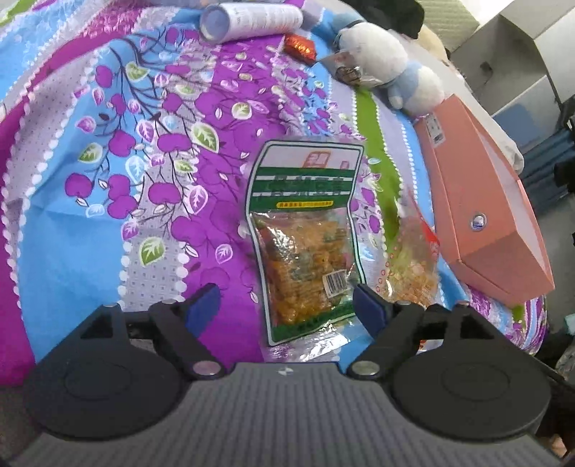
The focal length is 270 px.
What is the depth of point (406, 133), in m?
0.421
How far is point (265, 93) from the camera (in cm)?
25.2
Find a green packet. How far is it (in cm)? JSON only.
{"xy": [302, 184], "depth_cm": 18.8}
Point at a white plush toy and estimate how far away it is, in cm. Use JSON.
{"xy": [414, 88], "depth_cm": 40.9}
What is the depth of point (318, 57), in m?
0.395
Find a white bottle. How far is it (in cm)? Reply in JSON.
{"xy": [224, 21], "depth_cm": 25.6}
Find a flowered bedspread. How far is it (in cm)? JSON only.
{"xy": [134, 128], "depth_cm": 17.9}
